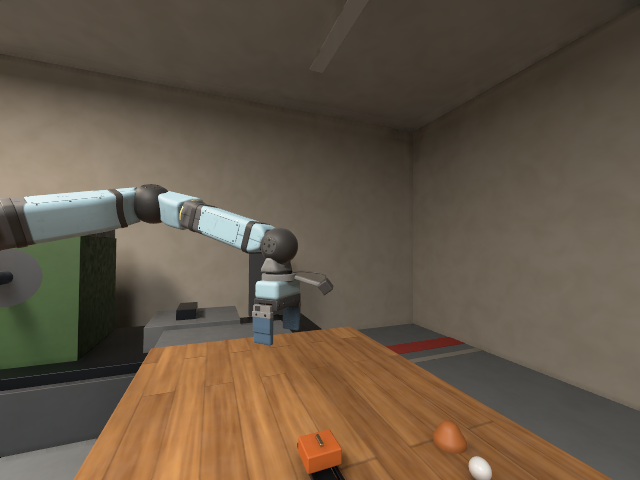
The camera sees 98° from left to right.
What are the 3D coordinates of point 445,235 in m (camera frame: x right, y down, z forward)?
(2.029, -0.073, 4.484)

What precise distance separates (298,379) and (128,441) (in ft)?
1.958

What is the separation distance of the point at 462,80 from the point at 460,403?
3.974m

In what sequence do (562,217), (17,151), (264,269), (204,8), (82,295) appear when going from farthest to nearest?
(17,151), (562,217), (204,8), (82,295), (264,269)

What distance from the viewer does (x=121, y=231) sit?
139.78 inches

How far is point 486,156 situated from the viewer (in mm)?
3829

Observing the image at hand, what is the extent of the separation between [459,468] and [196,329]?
2290 millimetres

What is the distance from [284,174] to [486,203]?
9.651 feet

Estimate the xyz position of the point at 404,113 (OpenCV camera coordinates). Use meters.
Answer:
(1.378, -2.064, 4.524)

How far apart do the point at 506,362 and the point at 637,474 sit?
1718mm

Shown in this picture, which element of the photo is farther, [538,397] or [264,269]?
[538,397]

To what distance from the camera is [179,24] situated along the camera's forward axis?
2.730m

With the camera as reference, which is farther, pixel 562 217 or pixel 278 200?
pixel 278 200

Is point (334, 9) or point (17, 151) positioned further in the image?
point (17, 151)

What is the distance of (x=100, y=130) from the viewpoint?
3490 mm

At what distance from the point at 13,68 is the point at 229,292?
3623 mm

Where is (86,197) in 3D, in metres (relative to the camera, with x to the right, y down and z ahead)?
(-0.504, -0.092, 0.598)

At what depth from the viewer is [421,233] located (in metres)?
5.000

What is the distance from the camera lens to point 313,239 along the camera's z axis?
4.493m

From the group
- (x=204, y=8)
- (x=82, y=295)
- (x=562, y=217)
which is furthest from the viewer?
(x=562, y=217)

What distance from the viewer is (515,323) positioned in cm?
343.3

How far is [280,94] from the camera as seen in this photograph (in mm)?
3980

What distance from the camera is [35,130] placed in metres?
3.262
